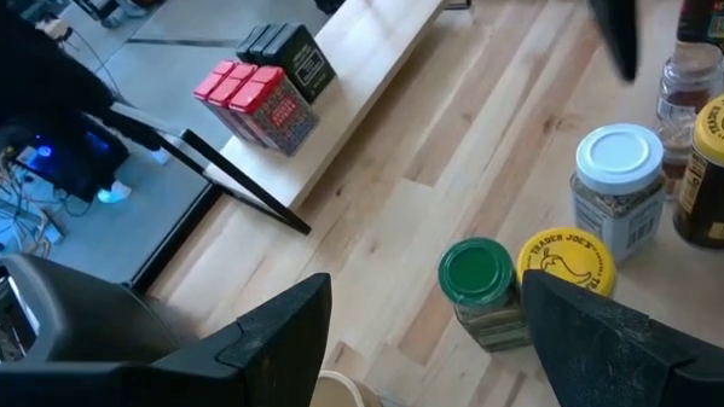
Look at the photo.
fingers to the green-lidded jar at (476, 272) forward along the approach axis - 109 millimeters
side offset from the fingertips to the yellow-lidded jar at (565, 261) - right: 85 millimeters
estimated depth of the yellow-lidded jar at (565, 261) - 208 millimeters
the green-lidded jar at (476, 272) left/right of gripper - right
